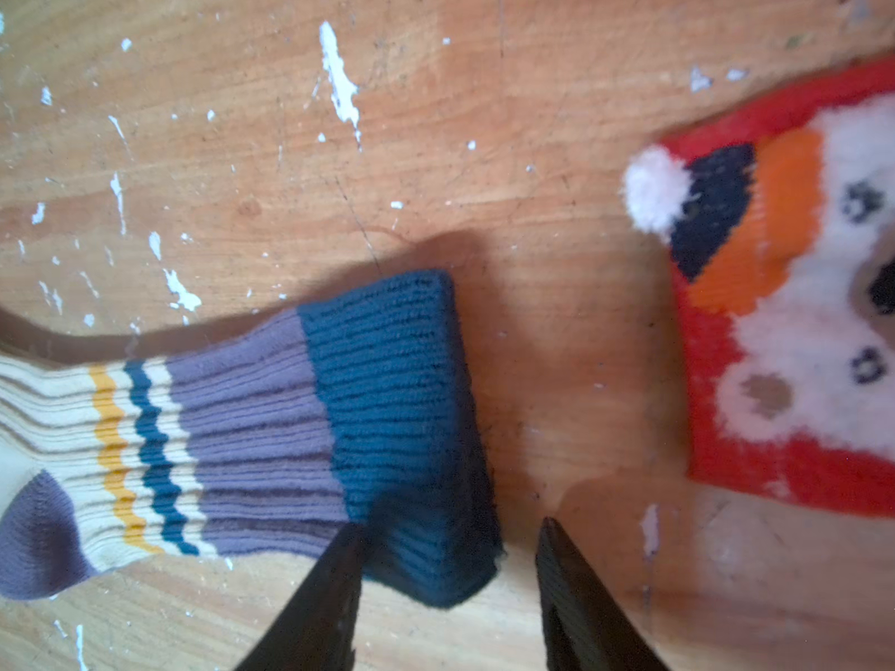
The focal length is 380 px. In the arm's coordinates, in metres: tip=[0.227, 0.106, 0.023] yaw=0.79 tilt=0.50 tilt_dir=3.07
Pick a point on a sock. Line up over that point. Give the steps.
Sock: pixel (819, 206)
Spot straight below the gripper: (454, 542)
Gap right in the picture ≈ 0.068 m
Gap up in the picture ≈ 0.073 m
Picture right, in the arm's axes = (cos(yaw), sin(yaw)) = (cos(0.79), sin(0.79)) = (0.704, 0.710)
Picture up, in the arm's axes = (-sin(yaw), cos(yaw)) = (-0.710, 0.704)
Move = gap right · picture right + gap up · picture up = 0.068 · (0.704, 0.710) + 0.073 · (-0.710, 0.704) = (-0.004, 0.100) m
Target = tip + move = (0.227, 0.106) + (-0.004, 0.100) = (0.223, 0.206) m
Length of the move = √((-0.004)² + 0.100²) = 0.100 m
Lined up before moving (within 0.02 m)? 0.100 ≥ 0.02, so no
